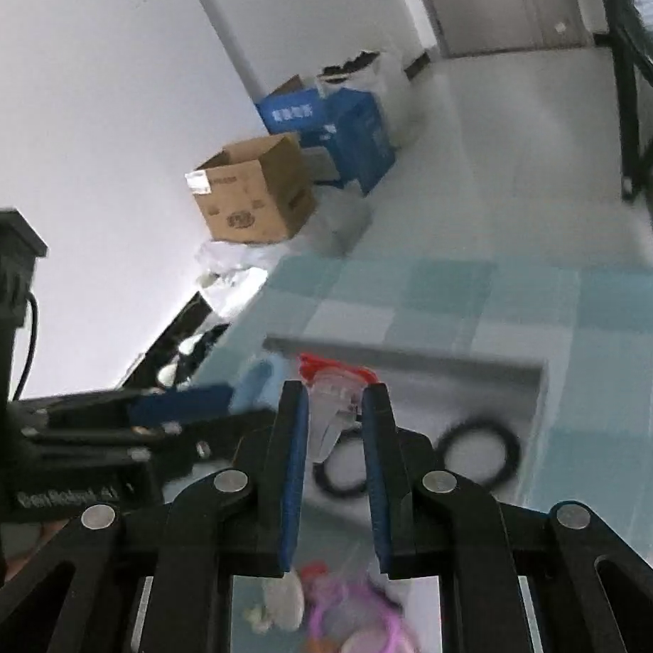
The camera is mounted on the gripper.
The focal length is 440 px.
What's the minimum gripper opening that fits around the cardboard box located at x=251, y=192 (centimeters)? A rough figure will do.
30 cm
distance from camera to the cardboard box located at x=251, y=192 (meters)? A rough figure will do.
That's 1.02 m.
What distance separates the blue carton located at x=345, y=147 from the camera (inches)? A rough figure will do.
The camera is 50 in from the blue carton located at x=345, y=147.
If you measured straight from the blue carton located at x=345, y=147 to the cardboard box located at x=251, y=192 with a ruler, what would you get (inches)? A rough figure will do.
roughly 16 in
